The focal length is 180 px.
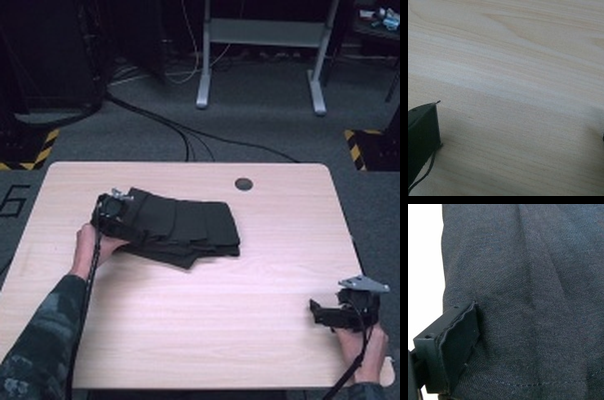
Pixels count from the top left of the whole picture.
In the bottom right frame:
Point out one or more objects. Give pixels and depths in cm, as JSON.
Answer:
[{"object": "cloth", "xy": [566, 265], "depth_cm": 13.3}]

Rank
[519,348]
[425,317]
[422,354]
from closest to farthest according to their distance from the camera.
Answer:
[422,354] < [519,348] < [425,317]

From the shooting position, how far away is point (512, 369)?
100 mm

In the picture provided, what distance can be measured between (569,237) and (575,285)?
0.160 ft

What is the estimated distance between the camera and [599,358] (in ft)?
0.32

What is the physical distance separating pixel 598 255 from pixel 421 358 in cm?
13.8

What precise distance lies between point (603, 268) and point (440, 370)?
0.13m

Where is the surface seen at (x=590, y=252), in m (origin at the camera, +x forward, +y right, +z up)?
(0.137, 0.069, 0.041)

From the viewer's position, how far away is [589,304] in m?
0.12

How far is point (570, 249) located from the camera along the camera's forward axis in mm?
141

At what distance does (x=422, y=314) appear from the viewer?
168 mm

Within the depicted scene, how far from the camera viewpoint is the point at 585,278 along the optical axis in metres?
0.13

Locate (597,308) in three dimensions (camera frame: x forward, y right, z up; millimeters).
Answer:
(113, 63, -5)

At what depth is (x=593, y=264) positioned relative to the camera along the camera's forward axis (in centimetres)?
13.1

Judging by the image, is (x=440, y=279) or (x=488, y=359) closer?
(x=488, y=359)

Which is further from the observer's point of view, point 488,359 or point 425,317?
point 425,317

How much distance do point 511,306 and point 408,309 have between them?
10.4cm

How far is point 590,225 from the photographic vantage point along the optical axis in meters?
0.15
